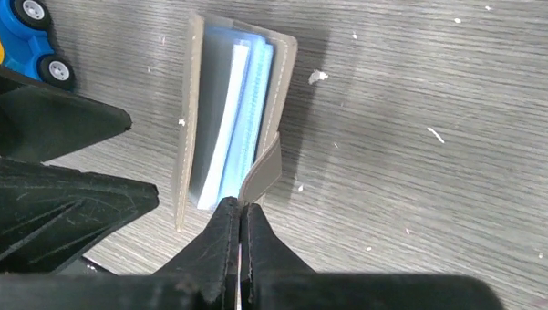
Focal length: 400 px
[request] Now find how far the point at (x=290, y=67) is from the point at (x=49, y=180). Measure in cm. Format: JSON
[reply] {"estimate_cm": 11.8}
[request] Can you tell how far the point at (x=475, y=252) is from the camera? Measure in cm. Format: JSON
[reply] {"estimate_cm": 19.4}
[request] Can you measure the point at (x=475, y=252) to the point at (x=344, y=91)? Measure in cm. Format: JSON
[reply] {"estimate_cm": 10.1}
